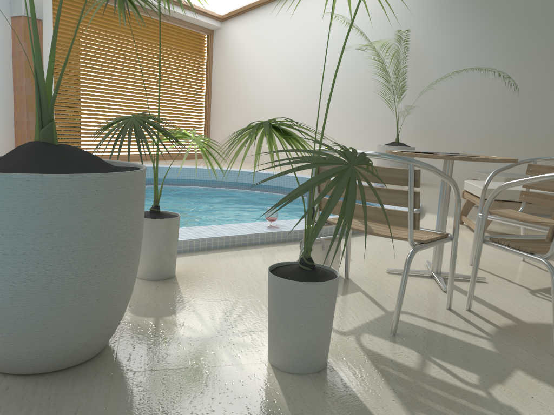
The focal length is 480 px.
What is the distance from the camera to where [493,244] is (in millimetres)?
2164

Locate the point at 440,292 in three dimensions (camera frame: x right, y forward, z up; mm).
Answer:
(862, 2537, -451)

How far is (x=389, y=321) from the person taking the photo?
210cm

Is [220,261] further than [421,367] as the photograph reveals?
Yes

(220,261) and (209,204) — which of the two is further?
(209,204)

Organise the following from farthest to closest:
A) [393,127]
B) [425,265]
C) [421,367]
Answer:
[393,127] → [425,265] → [421,367]

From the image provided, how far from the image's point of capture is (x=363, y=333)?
1.96 meters

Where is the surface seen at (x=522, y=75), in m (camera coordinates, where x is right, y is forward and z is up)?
(4.14, 8.09, 2.22)

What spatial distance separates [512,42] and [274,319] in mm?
8269

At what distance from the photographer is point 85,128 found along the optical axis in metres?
8.82

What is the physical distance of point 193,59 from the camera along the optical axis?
11.1m

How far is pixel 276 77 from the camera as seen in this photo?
1048cm

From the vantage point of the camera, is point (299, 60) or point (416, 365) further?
point (299, 60)

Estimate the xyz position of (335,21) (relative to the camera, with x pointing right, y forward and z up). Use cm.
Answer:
(110, 909, 353)

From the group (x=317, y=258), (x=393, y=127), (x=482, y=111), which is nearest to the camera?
(x=317, y=258)

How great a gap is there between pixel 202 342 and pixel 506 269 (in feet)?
7.16

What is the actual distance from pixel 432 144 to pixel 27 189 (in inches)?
336

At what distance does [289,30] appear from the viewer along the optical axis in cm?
1020

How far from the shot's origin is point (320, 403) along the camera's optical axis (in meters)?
1.43

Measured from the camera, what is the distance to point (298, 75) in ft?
33.5

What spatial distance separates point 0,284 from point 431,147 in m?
8.58

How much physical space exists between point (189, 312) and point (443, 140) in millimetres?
7795

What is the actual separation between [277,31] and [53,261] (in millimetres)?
9863
